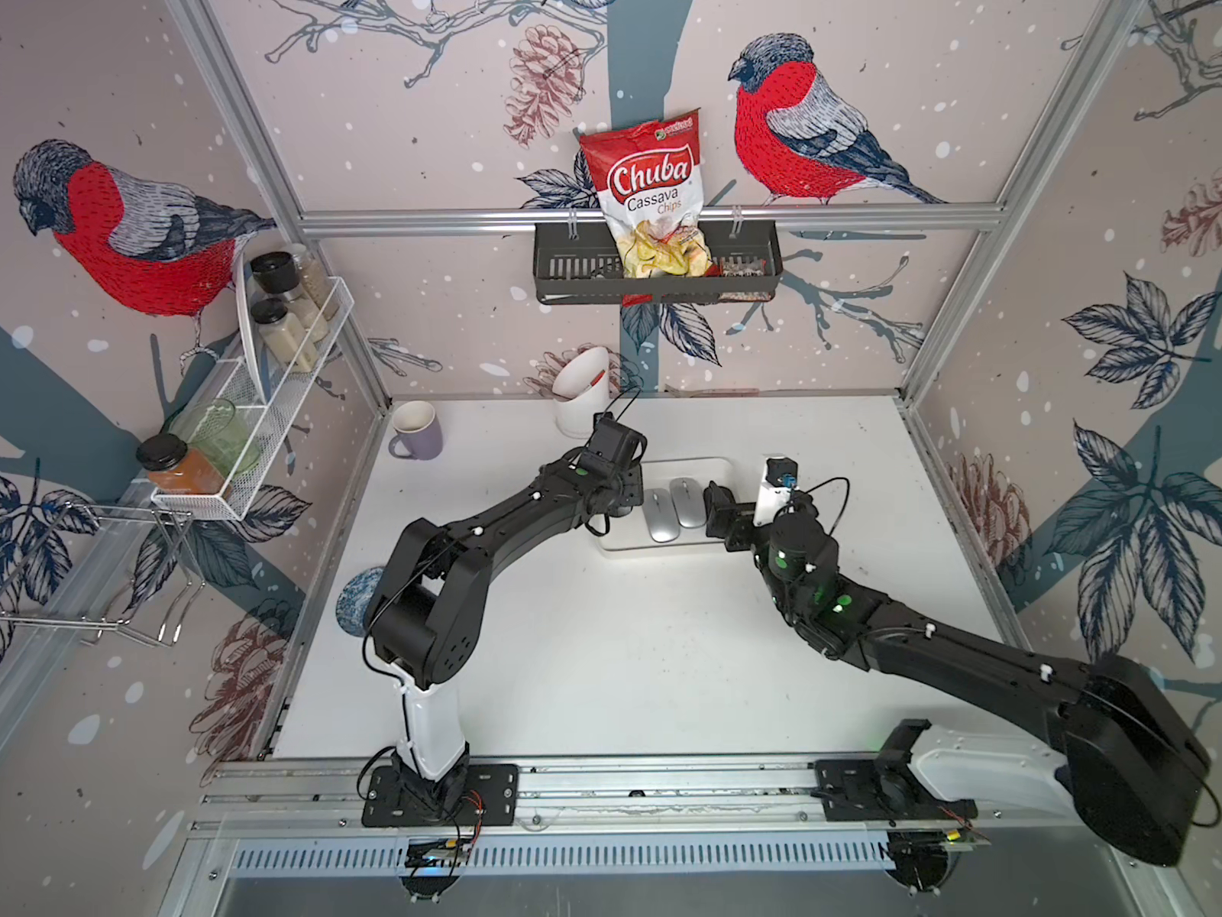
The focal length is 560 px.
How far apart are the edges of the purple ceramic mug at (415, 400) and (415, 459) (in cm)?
11.5
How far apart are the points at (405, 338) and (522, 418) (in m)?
0.29
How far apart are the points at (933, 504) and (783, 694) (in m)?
0.49
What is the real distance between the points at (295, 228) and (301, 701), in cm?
75.5
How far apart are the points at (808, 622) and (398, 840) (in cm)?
59.5
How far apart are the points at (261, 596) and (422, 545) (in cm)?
55.5
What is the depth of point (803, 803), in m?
0.74
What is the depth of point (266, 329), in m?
0.76
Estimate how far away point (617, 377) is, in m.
1.24
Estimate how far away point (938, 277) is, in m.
1.09
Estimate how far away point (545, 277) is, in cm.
94.2
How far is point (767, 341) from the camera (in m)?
1.20
